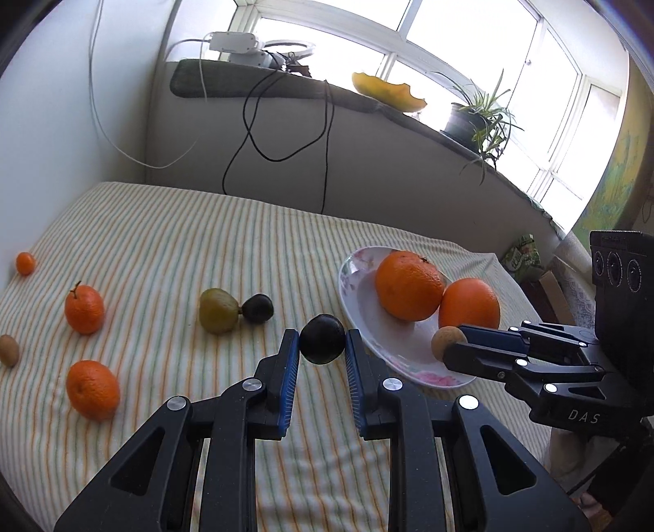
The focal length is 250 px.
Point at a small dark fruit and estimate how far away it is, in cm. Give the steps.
Pixel: (323, 339)
Edges: (305, 358), (340, 322)
Apparent size = √((340 - 305)² + (358 - 322)²) = 50 px
Real size ≈ 2.5 cm
Depth = focal length · real size / apparent size = 250 · 2.5 / 50 = 12.5 cm
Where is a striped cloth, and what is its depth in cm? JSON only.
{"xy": [171, 246], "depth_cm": 22.6}
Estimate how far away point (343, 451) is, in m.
0.138
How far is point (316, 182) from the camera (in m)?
0.532
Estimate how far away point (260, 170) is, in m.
0.485
